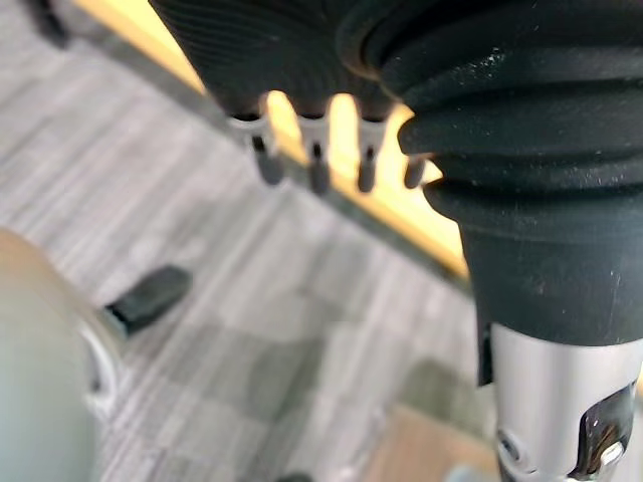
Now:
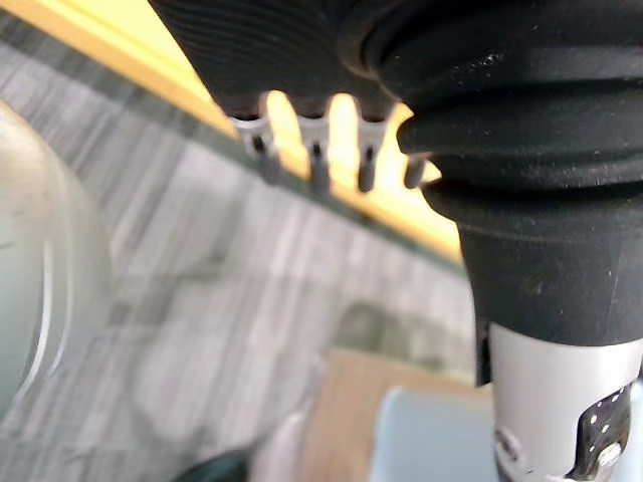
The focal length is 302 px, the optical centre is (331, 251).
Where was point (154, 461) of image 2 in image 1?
[212, 478]
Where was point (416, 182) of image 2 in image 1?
on the gripper
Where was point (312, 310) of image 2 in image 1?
[380, 359]
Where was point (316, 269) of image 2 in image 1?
[389, 317]
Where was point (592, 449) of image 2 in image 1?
on the gripper
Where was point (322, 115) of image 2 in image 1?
on the gripper
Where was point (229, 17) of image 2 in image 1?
on the gripper
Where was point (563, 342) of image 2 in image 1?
on the gripper
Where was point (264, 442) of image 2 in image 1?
out of view
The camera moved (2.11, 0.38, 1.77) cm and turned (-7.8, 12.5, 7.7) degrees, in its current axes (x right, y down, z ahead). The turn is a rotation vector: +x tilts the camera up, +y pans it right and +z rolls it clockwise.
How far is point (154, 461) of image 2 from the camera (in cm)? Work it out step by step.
In image 1: (212, 478)
Lens distortion: small
Without the rotation = (212, 478) rotated by (7.8, -12.5, -7.7) degrees = (175, 456)
Shift in x = 175 − 154 = 21 px
Pixels from centre = 175 − 331 = -156 px
Depth = (focal length × move right − pixels from centre × move ahead) ÷ shift = (302 × 2.11 − (-156) × 1.77) ÷ 21 = (637.22 − (-276.12)) ÷ 21 = 913.34 ÷ 21 = 43.5 cm
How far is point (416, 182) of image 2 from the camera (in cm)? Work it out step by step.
In image 1: it moves with the camera, so can't triangulate
Depth ≈ 15.4 cm
